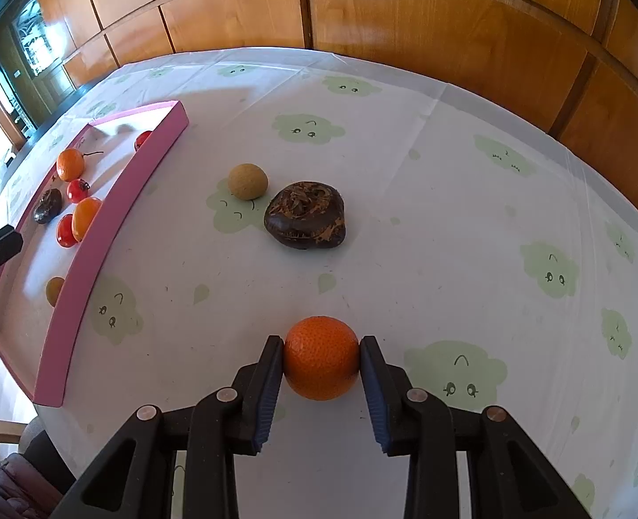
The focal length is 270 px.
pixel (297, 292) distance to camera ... 16 cm.
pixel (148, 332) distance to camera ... 15 cm.
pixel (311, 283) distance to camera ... 16 cm.
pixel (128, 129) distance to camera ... 25 cm.
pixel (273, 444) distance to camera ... 12 cm.
